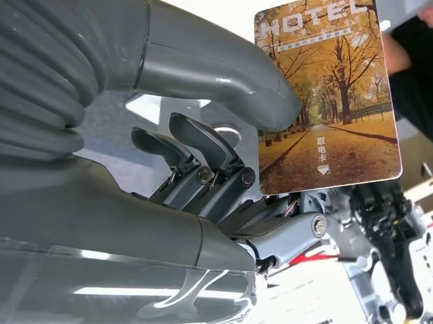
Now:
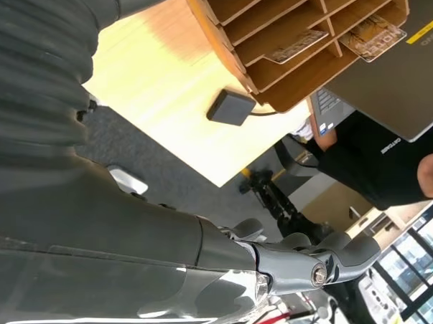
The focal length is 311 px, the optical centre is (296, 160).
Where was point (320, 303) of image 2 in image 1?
[361, 253]
